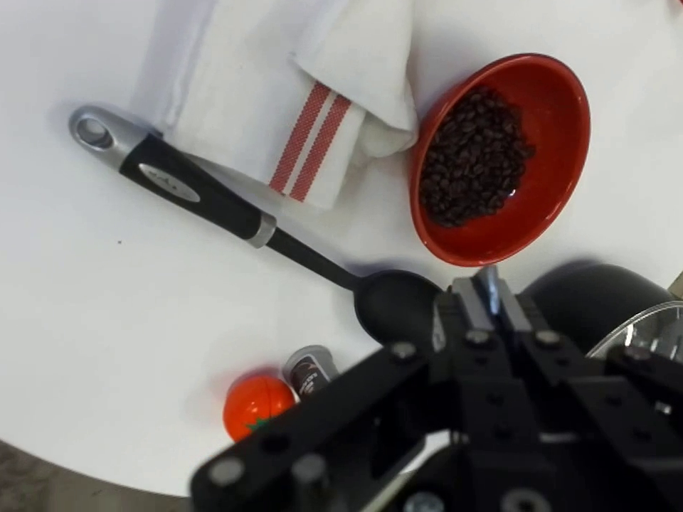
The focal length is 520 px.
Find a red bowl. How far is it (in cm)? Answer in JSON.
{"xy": [556, 142], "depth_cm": 41.9}
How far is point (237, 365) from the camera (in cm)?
42.9
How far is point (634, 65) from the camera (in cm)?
47.1
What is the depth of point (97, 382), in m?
0.38
